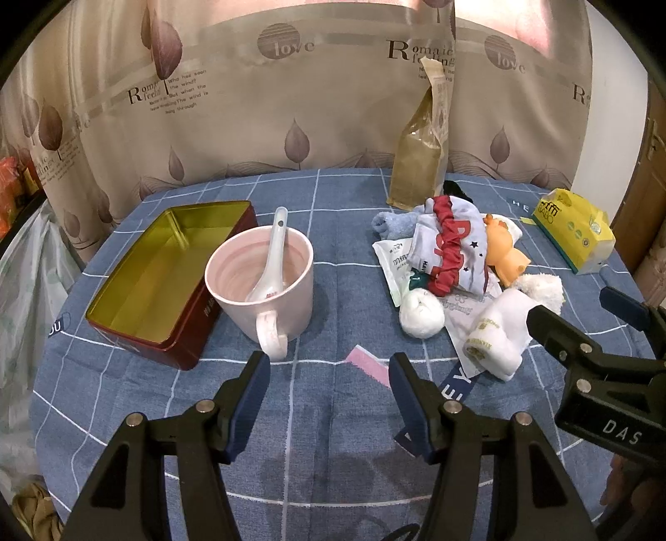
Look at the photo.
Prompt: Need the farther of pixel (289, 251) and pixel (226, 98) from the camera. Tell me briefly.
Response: Measured from the camera, the farther of pixel (289, 251) and pixel (226, 98) is pixel (226, 98).

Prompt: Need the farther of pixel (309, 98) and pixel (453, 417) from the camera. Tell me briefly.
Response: Checking pixel (309, 98) against pixel (453, 417), the farther from the camera turns out to be pixel (309, 98).

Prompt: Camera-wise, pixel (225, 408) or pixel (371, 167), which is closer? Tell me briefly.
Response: In the depth comparison of pixel (225, 408) and pixel (371, 167), the closer one is pixel (225, 408).

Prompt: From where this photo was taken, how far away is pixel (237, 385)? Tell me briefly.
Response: The depth of pixel (237, 385) is 3.4 in.

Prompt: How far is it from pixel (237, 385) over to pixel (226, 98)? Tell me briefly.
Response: The direct distance between pixel (237, 385) and pixel (226, 98) works out to 20.3 in.

